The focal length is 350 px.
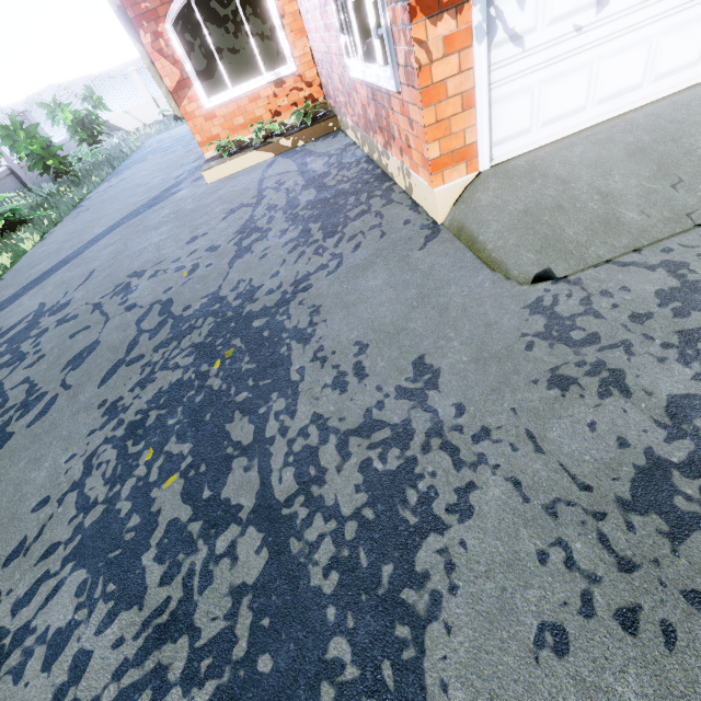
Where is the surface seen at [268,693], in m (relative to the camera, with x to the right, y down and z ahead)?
(-0.32, 1.33, 1.35)

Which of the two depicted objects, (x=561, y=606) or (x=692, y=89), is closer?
(x=561, y=606)

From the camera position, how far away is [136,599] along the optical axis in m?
1.76

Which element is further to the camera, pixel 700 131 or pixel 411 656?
pixel 700 131

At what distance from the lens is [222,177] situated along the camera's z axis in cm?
715

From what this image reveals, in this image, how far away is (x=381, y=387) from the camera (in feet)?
7.27

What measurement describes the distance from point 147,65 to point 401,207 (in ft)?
64.2

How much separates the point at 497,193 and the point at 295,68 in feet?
21.1

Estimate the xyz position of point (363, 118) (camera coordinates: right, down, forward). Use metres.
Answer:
(0.17, -3.18, 4.81)

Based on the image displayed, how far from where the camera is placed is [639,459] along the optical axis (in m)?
1.52

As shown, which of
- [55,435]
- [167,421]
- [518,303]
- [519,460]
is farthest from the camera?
[55,435]

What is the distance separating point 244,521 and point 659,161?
150 inches

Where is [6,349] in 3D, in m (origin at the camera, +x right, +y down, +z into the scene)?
(-4.34, -0.01, 4.42)

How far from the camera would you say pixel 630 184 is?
2.61 meters

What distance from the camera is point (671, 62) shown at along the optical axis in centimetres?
296

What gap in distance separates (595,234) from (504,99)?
138cm

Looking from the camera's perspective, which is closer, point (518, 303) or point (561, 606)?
point (561, 606)

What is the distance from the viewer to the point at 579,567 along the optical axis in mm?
1333

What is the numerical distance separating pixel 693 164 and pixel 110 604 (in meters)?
4.64

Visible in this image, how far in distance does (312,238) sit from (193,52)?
5.67m

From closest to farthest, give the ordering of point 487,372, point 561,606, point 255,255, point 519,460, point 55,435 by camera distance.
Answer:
1. point 561,606
2. point 519,460
3. point 487,372
4. point 55,435
5. point 255,255

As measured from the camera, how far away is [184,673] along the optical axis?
4.86 ft

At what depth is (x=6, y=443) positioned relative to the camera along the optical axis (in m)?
3.03
